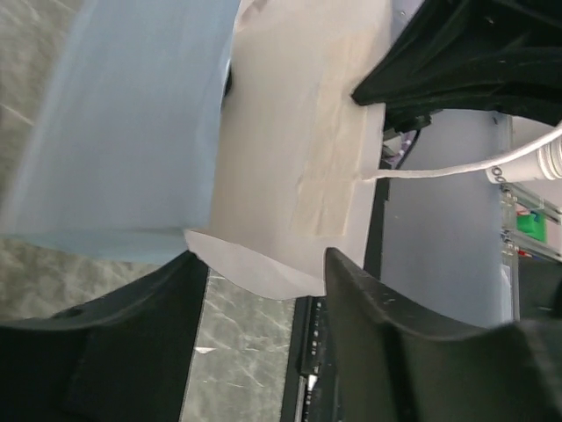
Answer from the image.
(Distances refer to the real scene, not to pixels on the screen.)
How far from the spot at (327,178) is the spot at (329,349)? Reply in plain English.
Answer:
Straight-line distance, the spot at (329,349) to the spot at (327,178): 0.334 metres.
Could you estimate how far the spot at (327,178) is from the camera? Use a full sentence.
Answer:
The camera depth at the spot at (327,178) is 0.217 metres.
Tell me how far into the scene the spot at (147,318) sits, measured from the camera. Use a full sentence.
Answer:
Seen from the camera, the spot at (147,318) lies at a depth of 0.083 metres.
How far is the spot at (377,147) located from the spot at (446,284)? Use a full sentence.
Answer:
A straight line from the spot at (377,147) to the spot at (446,284) would be 0.511 metres long.
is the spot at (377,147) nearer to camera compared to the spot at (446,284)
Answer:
yes
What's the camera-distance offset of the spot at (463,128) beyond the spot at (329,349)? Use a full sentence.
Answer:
The front-to-back separation from the spot at (329,349) back to the spot at (463,128) is 0.272 metres.
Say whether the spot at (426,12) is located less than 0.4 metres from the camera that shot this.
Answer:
yes
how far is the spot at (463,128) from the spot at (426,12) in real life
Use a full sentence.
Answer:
The direct distance between the spot at (426,12) and the spot at (463,128) works out to 0.641 metres.
